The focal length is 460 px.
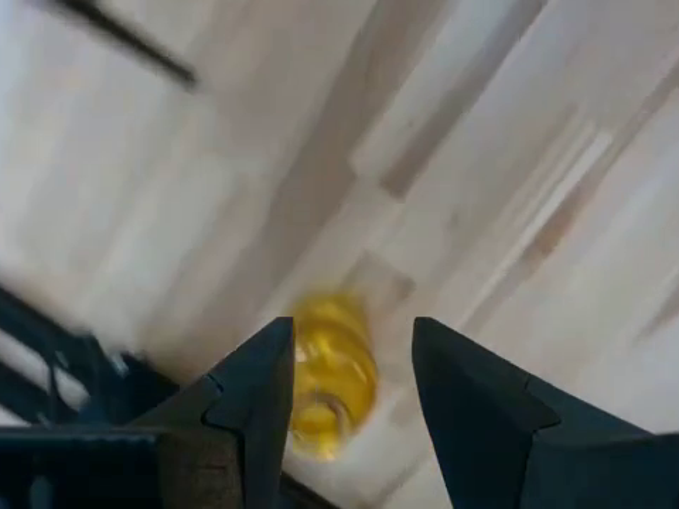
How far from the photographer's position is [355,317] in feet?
1.07

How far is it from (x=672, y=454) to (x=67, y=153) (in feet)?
1.17

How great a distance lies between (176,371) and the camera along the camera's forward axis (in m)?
0.34

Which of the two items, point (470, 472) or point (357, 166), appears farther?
point (357, 166)

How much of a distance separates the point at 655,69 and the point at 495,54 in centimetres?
10.2

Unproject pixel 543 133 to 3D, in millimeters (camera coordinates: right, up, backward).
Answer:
(134, 79, -306)

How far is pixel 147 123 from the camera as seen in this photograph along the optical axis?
0.30 m

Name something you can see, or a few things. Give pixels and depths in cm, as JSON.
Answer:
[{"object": "yellow vase", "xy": [330, 373], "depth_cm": 26.4}]

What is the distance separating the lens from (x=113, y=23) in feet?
0.96

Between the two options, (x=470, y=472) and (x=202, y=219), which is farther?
(x=202, y=219)

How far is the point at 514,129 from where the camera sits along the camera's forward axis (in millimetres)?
306

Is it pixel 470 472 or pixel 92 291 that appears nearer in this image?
pixel 470 472

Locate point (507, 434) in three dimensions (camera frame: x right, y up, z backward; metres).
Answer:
(0.024, -0.026, -0.066)

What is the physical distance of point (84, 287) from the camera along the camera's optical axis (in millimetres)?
327

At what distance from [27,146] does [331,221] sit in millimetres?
218

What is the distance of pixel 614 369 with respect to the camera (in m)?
0.34

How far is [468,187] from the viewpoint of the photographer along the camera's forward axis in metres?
0.31

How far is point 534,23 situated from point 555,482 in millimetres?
310
